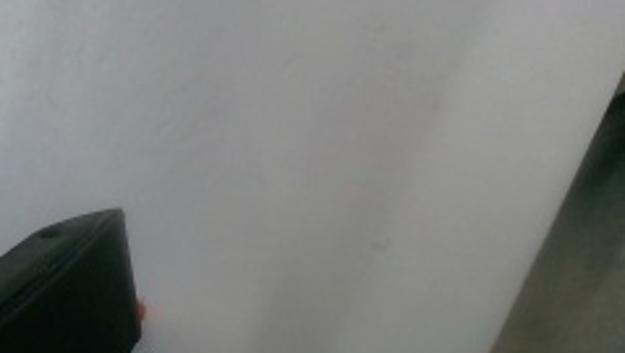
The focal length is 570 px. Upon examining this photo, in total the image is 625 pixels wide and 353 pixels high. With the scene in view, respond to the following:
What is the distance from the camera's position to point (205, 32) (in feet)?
0.659

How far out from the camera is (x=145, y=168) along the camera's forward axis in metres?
0.213

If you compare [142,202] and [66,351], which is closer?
[66,351]

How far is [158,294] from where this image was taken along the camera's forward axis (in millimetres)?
224

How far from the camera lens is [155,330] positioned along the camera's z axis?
0.748ft

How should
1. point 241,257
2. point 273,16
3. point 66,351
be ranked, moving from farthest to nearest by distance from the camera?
1. point 241,257
2. point 273,16
3. point 66,351

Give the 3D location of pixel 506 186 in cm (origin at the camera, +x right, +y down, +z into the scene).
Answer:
(7.3, 0.4, 20.8)

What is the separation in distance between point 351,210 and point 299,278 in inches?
1.35

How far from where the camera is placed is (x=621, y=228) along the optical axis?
0.350 meters

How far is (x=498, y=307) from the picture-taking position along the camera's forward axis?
0.219 meters

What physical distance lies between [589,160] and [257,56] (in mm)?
267

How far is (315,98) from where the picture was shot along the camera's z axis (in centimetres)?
20.4

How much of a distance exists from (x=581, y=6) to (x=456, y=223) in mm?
88

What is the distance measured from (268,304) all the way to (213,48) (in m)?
0.099

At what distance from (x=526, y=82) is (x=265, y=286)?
4.88 inches

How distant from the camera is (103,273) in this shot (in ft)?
0.284

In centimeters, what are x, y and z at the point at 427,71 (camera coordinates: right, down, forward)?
(4.1, -3.7, 20.0)

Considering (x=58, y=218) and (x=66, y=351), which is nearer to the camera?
(x=66, y=351)

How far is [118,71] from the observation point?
0.674 feet

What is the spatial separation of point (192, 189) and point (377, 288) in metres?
0.081

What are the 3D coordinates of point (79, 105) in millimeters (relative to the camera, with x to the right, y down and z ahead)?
(-82, -25, 209)

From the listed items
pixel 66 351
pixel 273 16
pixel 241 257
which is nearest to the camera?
pixel 66 351
